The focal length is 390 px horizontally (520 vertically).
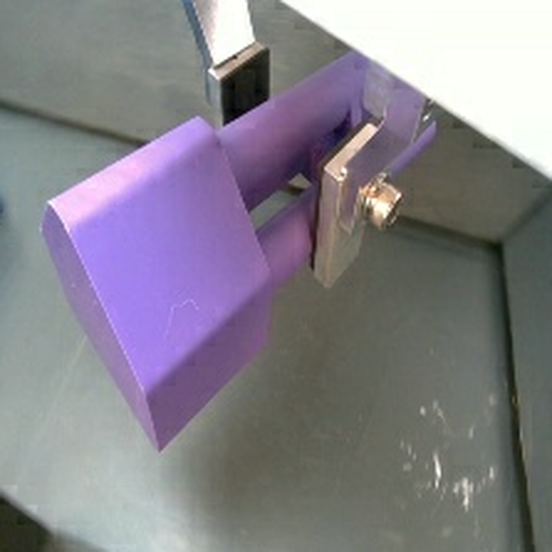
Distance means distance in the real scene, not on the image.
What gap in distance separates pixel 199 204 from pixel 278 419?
0.140 m

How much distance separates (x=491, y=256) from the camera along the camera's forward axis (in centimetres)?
27.6

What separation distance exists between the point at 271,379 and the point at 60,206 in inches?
6.27

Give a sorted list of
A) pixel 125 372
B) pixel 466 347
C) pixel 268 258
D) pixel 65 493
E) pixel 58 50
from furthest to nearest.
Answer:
pixel 58 50, pixel 466 347, pixel 65 493, pixel 268 258, pixel 125 372

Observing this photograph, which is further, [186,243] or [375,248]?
[375,248]

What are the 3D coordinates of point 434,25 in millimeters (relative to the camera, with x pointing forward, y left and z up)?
(58, -23, 28)

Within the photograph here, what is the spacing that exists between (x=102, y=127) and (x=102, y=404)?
0.182m

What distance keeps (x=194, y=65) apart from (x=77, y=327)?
0.165m

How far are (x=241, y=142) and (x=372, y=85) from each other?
38mm

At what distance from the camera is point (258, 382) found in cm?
22.1

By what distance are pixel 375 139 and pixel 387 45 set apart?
4.3 cm

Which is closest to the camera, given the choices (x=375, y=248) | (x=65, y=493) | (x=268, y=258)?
(x=268, y=258)

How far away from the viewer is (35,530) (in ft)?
0.535

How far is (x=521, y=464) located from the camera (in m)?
0.206

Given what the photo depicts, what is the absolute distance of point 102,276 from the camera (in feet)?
0.261

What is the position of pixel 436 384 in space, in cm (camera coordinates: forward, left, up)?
(22.6, -9.4, -4.8)

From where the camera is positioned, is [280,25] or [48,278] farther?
[280,25]

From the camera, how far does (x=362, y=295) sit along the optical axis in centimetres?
25.4

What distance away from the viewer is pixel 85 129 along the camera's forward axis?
12.47 inches

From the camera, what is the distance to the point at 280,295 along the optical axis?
251 mm

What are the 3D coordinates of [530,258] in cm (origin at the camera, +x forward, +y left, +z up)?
(24.9, -16.3, 0.8)

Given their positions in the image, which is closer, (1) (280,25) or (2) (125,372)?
(2) (125,372)

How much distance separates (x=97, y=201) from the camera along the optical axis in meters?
0.081
